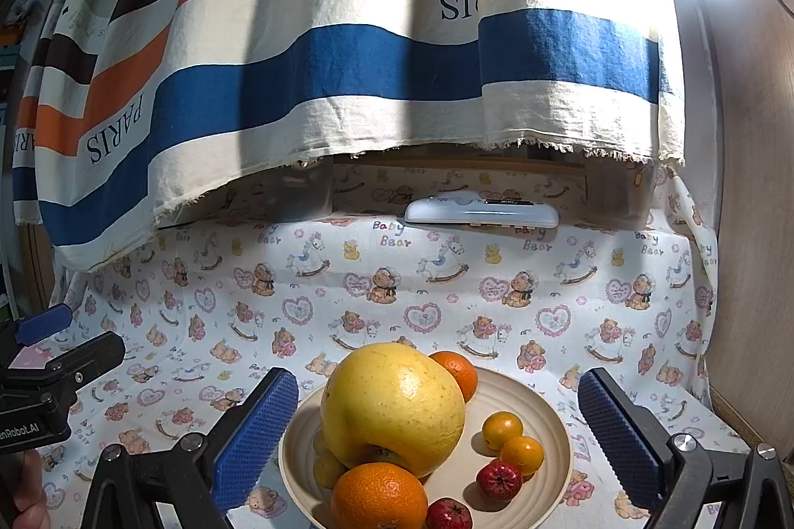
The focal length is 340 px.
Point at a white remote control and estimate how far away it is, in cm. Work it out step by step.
Position in the image: (449, 208)
Edge pixels: (409, 204), (557, 212)
Apparent size = sqrt((557 - 409)^2 + (212 - 204)^2) = 148 px
True size: about 13.4 cm
Distance = focal length * true size / apparent size = 340 * 13.4 / 148 = 30.8 cm
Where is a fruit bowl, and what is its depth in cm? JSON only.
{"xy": [498, 524], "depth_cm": 15.1}
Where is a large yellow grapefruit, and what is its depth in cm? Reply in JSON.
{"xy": [391, 405], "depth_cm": 15.6}
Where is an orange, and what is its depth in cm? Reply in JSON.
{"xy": [379, 502], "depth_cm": 12.6}
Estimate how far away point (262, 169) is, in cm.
26.9
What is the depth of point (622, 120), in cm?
21.7
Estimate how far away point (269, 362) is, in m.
0.320
